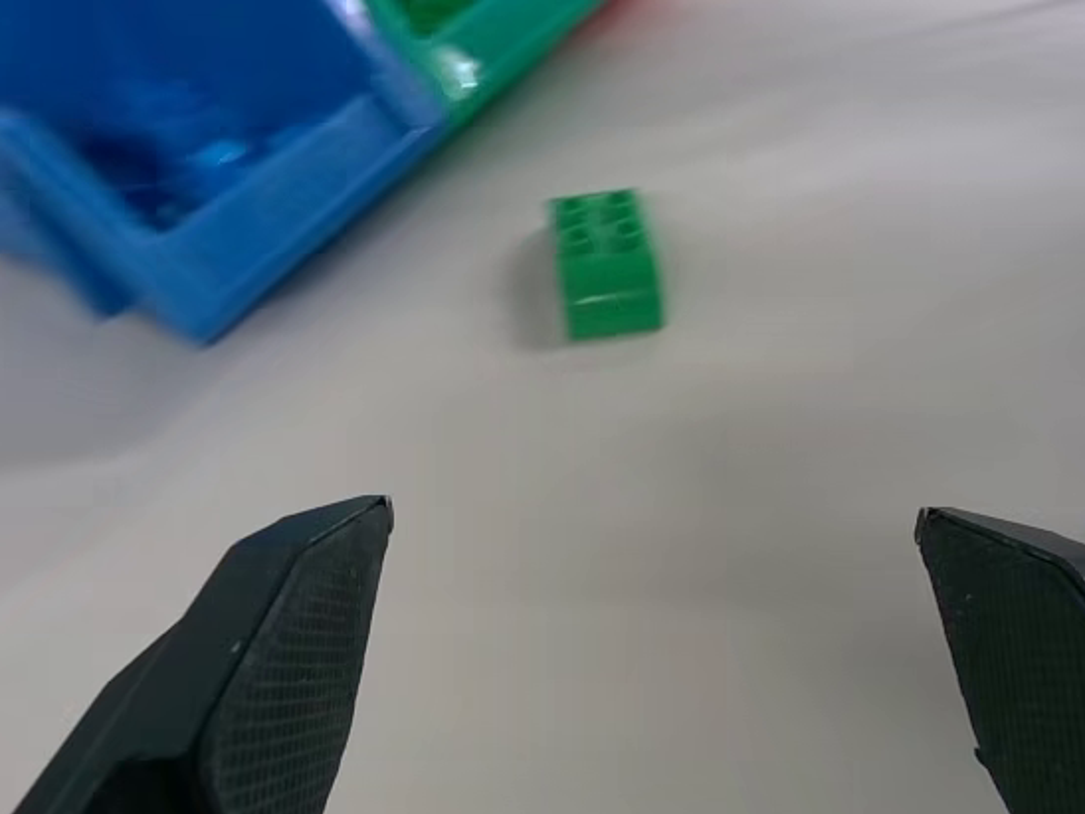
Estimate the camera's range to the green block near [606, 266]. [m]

I'd say 0.235 m.

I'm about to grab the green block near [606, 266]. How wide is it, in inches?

Maybe 1.1 in.

